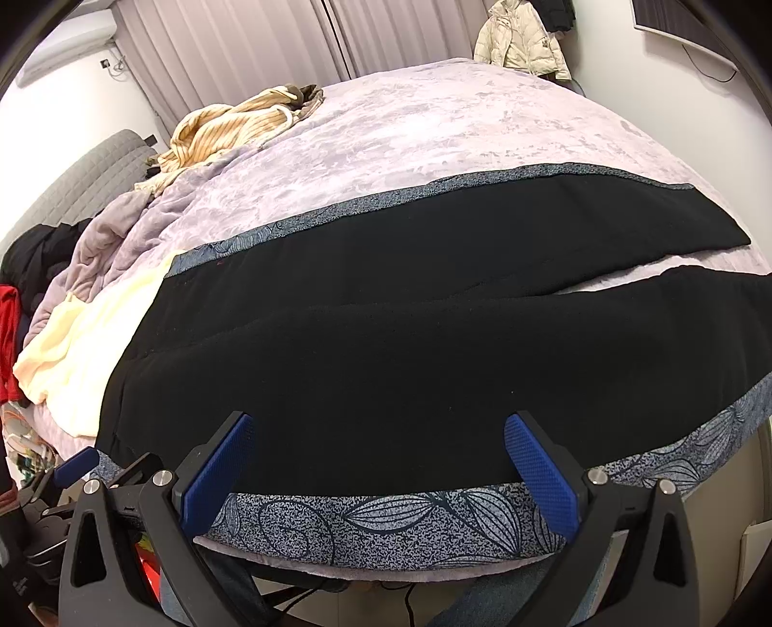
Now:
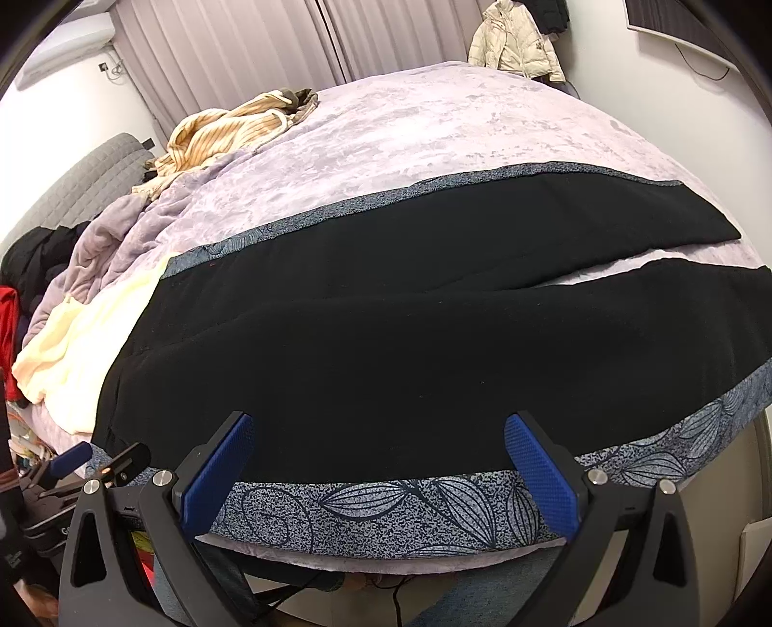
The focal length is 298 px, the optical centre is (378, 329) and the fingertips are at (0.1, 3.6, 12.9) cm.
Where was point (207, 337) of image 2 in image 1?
[216, 342]
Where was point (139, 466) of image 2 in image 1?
[148, 474]
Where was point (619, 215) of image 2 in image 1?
[637, 220]
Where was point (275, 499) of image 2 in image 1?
[295, 512]
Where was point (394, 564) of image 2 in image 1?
[415, 573]
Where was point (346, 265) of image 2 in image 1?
[361, 265]
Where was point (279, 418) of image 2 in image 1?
[295, 429]
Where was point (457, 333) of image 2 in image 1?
[481, 342]
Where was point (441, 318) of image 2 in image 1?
[465, 325]
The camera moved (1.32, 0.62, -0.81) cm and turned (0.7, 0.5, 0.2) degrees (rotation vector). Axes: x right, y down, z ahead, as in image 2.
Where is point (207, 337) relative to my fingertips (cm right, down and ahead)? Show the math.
Same point in image 1: (216, 342)
Lens distortion: too large to triangulate
Depth ≈ 20.0 cm
Right of the camera ≈ -13.0 cm
Down from the camera ≈ 0.6 cm
From the fingertips = (right, down, depth) - fingertips = (-13.0, 0.6, 20.0) - (0.1, 3.6, 12.9) = (-13.1, -3.0, 7.1) cm
Would the fingertips close on that exact spot? no
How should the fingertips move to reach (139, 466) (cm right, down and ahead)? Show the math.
Same point in image 1: (148, 474)
Lens distortion: too large to triangulate
Depth ≈ 14.0 cm
Right of the camera ≈ -16.6 cm
Down from the camera ≈ 9.5 cm
From the fingertips = (right, down, depth) - fingertips = (-16.6, 9.5, 14.0) - (0.1, 3.6, 12.9) = (-16.7, 5.9, 1.1) cm
Would the fingertips close on that exact spot? no
